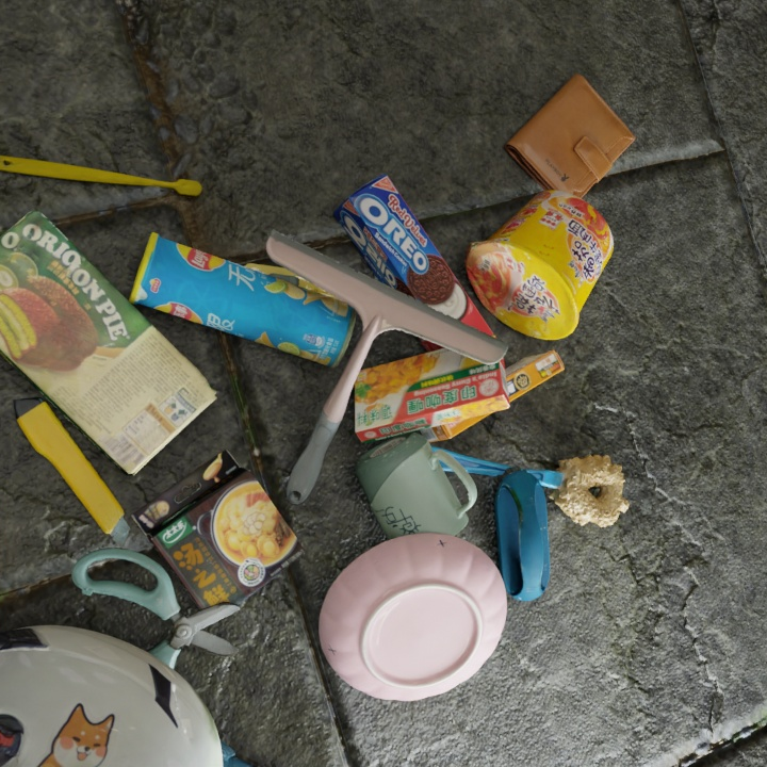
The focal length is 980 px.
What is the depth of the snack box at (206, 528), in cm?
94.8
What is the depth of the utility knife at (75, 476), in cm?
92.3
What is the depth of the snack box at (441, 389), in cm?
98.6
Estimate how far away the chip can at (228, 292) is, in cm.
96.3
